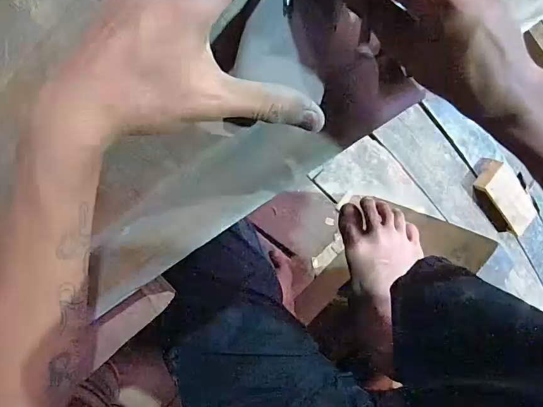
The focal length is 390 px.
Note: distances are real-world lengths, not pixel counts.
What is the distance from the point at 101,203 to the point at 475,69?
0.23m

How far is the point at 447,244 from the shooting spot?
58.8 cm

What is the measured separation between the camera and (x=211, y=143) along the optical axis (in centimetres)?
23.8

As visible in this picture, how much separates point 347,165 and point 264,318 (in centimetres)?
63.6

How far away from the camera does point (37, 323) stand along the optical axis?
184 mm

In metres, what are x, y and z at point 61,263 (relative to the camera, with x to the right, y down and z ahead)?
(-0.113, 0.031, 0.187)

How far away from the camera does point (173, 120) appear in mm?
192

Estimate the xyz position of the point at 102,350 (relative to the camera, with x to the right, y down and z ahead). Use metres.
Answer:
(-0.133, 0.115, 0.271)

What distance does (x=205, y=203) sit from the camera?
25.2 centimetres

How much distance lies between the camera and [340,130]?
0.25 metres

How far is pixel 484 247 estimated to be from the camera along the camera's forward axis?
20.30 inches

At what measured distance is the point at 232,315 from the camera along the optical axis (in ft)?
1.35

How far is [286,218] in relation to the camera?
3.195 ft

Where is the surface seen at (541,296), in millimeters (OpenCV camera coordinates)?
(970, 292, 1112)
